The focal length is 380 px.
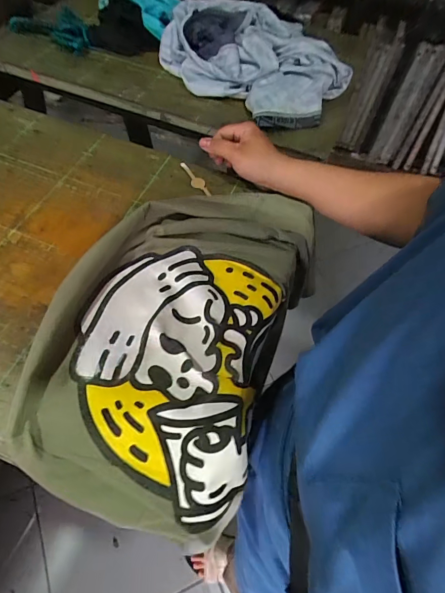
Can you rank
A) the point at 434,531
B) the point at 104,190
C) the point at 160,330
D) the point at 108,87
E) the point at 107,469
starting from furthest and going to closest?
1. the point at 108,87
2. the point at 104,190
3. the point at 160,330
4. the point at 107,469
5. the point at 434,531

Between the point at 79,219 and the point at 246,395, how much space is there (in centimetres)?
28.8

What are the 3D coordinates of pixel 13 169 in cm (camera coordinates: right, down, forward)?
(-27.5, -16.8, 49.2)

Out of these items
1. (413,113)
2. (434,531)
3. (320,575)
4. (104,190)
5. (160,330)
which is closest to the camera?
(434,531)

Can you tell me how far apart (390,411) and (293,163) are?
33.3 centimetres

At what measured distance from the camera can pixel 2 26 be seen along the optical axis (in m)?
0.681

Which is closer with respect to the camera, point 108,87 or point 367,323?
point 367,323

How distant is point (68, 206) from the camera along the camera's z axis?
45.9 centimetres

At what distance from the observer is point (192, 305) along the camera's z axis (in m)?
0.392

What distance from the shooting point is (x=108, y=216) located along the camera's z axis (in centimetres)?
46.2

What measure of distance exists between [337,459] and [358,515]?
43 mm

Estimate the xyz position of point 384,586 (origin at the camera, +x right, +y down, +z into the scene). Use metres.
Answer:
(0.079, 0.142, 0.191)

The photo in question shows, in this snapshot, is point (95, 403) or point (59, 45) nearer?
point (95, 403)

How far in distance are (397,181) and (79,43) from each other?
59.2 centimetres

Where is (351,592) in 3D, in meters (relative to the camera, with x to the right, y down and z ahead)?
(0.074, 0.169, 0.221)

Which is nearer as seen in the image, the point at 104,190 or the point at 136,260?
the point at 136,260

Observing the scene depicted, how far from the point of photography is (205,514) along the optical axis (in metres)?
0.296

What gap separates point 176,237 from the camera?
1.412 ft

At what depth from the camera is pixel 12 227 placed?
43.6 cm

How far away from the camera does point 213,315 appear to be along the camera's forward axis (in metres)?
0.384

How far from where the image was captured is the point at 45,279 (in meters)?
0.403

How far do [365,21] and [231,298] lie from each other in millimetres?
1757

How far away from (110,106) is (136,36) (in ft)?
0.624
